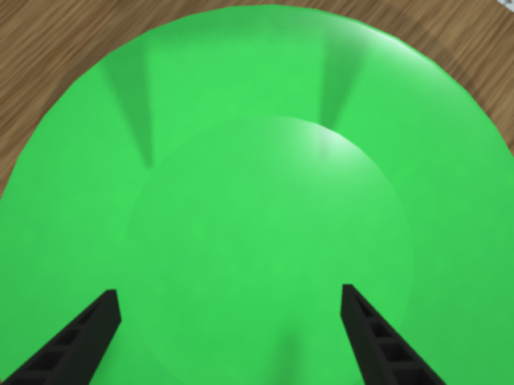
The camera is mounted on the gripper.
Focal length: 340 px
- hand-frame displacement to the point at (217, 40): 1.0 centimetres to the left, 10.2 centimetres up and 9.0 centimetres forward.
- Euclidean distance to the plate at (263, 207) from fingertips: 6.4 centimetres.
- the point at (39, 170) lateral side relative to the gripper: Left.
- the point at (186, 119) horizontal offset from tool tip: 2.7 centimetres to the left.
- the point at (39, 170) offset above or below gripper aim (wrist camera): 3.9 centimetres up.
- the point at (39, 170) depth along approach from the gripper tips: 5.4 centimetres.
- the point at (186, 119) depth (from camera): 18.6 centimetres.
